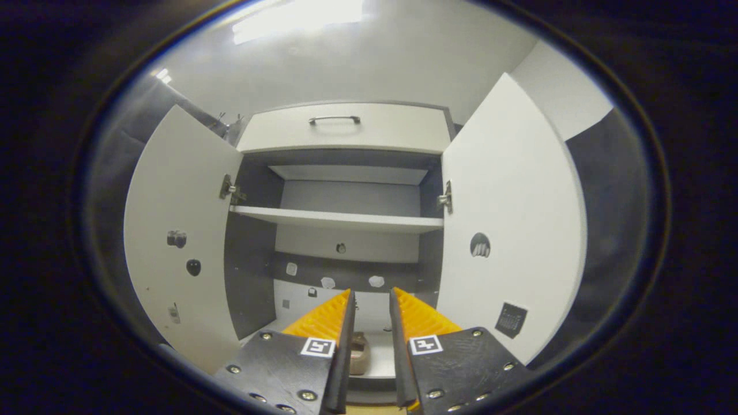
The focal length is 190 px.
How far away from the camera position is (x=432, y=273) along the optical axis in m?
0.39

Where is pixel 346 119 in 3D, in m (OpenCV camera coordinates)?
(-0.052, -0.235, 0.368)

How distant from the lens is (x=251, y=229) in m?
0.43

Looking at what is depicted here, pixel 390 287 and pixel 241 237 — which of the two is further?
pixel 390 287

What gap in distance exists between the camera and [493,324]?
0.426ft

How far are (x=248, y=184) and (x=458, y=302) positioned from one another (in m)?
0.54

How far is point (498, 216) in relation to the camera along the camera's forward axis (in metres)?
0.17

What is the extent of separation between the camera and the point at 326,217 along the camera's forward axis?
335mm

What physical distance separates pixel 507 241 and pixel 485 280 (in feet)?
0.20

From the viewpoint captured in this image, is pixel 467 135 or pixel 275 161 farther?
pixel 275 161

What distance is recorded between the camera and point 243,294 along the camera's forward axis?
0.36 metres

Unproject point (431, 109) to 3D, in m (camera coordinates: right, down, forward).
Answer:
(0.155, -0.290, 0.383)

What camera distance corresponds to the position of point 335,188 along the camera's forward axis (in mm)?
605

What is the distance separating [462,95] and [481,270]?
2121 mm

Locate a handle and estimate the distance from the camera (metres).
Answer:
(334, 119), 0.370 metres

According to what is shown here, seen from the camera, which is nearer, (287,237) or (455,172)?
(455,172)

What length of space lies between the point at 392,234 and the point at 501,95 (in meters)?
0.53

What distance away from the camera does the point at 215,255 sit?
0.922ft
